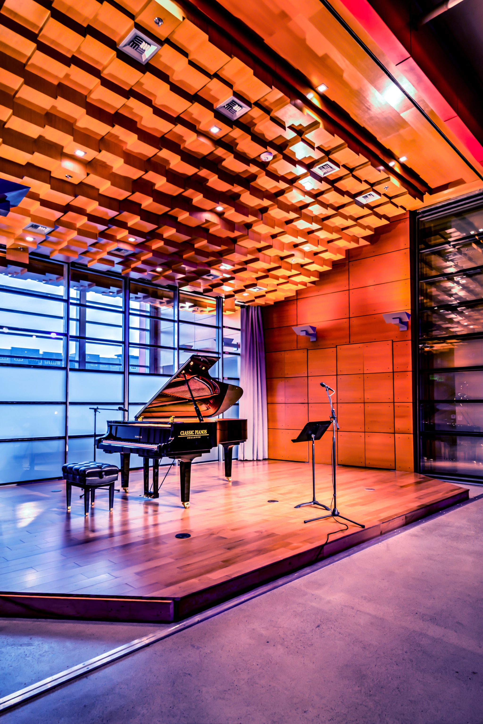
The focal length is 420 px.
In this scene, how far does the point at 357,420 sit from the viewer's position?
7.67 metres

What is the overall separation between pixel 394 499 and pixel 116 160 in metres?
4.87

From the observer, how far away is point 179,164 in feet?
14.8

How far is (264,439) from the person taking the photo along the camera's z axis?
9.23 m

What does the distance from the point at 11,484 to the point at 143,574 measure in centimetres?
442

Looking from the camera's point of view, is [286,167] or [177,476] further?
[177,476]

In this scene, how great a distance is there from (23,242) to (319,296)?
534 centimetres

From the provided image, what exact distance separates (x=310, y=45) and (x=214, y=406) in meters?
3.98

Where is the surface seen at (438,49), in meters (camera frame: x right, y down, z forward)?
(1.94, -3.09, 4.12)

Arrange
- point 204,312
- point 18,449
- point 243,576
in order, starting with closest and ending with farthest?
1. point 243,576
2. point 18,449
3. point 204,312

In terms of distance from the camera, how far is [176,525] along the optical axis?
3914 millimetres

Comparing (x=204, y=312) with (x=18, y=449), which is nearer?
(x=18, y=449)

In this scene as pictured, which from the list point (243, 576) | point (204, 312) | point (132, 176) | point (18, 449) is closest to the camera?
point (243, 576)

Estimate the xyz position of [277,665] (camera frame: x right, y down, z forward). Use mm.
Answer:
(163, 1382, 1898)

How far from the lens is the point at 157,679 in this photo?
5.93 feet

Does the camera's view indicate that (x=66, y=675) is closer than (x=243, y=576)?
Yes

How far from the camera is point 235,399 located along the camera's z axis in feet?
19.0

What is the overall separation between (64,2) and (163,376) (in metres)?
5.95

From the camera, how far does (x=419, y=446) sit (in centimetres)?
693

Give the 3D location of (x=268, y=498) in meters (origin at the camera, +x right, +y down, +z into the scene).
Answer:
(0.33, 1.67, 5.11)

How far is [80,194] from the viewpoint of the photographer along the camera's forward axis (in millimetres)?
4730

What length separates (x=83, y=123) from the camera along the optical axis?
3.80 m

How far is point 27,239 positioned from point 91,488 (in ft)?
11.6
